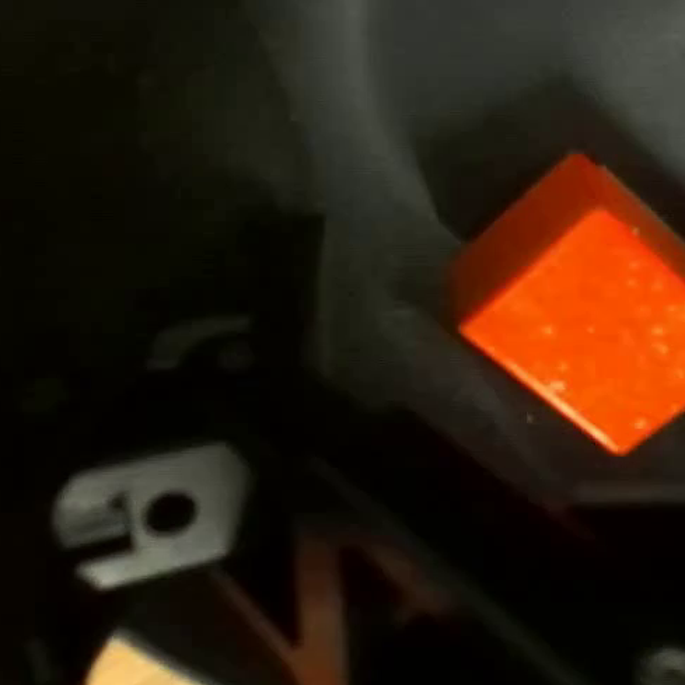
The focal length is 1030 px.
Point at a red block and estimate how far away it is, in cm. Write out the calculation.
Position in the image: (590, 303)
Edge pixels: (528, 385), (676, 237)
Span in the image = √((676 - 528)² + (385 - 237)²) = 209 px
Real span ≈ 3.0 cm
Depth = focal length × real span / span in the image = 1030 × 3.0 / 209 = 14.8 cm
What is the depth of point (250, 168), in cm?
14.0
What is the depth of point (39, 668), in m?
0.078
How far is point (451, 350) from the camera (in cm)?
16.4
